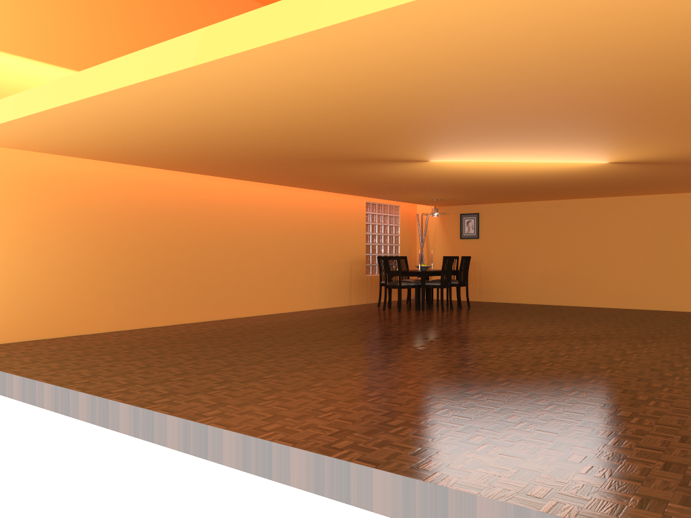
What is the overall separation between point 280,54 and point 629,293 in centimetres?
800

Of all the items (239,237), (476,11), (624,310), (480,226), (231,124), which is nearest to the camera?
(476,11)

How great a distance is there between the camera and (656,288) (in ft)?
29.1

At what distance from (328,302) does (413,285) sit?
136cm

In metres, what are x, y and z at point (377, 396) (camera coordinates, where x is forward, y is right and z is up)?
(3.40, 0.18, -0.78)

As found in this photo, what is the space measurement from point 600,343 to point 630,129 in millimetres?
2093

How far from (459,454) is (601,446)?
0.63 m

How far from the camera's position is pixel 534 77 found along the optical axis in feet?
10.0

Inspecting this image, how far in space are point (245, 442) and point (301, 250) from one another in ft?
20.0

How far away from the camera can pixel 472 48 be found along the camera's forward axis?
104 inches

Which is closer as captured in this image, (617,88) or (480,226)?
(617,88)

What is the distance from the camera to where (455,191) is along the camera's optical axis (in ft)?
27.6

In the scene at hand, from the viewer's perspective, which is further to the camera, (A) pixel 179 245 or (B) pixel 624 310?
(B) pixel 624 310

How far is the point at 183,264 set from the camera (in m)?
7.04

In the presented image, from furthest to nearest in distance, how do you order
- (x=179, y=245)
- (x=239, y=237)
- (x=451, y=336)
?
1. (x=239, y=237)
2. (x=179, y=245)
3. (x=451, y=336)

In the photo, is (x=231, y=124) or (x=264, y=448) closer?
(x=264, y=448)

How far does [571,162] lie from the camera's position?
5857mm

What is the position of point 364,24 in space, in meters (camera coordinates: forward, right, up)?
(2.36, 0.07, 0.93)

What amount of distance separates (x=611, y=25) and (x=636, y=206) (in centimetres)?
744

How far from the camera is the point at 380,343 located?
547 cm

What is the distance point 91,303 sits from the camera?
6.13 meters

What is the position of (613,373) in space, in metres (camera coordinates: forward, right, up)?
(4.09, 1.83, -0.78)

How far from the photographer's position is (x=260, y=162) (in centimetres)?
583
